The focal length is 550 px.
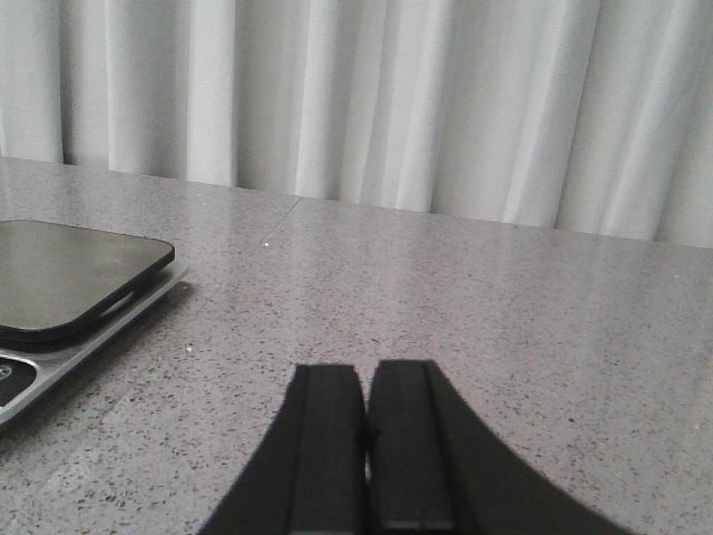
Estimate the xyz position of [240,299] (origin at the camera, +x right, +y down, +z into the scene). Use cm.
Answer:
(-8.4, 3.3, 40.9)

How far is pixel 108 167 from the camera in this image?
2.411 ft

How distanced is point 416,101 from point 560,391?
1.481 ft

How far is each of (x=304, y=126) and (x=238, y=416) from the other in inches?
19.37

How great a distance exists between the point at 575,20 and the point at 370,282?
408mm

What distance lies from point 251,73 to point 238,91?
30 millimetres

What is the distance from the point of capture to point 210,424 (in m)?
0.274

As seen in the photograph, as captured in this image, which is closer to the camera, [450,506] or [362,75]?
[450,506]

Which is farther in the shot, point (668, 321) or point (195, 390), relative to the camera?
point (668, 321)

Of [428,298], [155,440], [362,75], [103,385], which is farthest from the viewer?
[362,75]

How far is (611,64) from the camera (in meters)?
0.675

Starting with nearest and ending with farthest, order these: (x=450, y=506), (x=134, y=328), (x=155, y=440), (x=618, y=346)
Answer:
(x=450, y=506) < (x=155, y=440) < (x=134, y=328) < (x=618, y=346)

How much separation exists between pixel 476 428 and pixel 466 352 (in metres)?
0.299

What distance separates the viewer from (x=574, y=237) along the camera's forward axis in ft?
2.263

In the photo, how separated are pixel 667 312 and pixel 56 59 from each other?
29.26 inches

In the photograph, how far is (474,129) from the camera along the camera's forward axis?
716 millimetres

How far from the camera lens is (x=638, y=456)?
0.286m

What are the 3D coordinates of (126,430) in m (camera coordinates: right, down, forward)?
(-0.108, 0.084, 0.263)

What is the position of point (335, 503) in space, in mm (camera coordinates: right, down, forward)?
(-2, 31, 68)

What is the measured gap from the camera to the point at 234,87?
69.4 cm

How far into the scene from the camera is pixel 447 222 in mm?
688

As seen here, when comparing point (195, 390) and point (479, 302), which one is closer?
point (195, 390)

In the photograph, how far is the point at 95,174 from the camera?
0.709m
